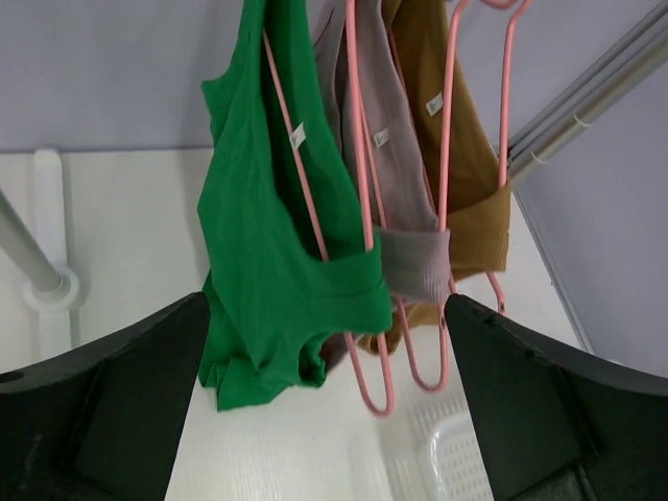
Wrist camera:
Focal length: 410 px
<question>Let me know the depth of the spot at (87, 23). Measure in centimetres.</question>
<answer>38.9</answer>
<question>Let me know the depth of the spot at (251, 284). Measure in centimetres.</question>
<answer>41.3</answer>
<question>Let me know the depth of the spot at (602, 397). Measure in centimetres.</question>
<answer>6.7</answer>
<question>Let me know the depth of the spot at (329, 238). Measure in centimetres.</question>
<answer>27.1</answer>
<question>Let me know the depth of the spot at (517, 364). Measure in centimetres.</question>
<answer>9.8</answer>
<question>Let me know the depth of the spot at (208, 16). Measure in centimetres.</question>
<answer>41.5</answer>
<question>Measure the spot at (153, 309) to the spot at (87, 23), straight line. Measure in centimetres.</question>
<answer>31.4</answer>
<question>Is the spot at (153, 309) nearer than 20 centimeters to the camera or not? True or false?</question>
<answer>false</answer>
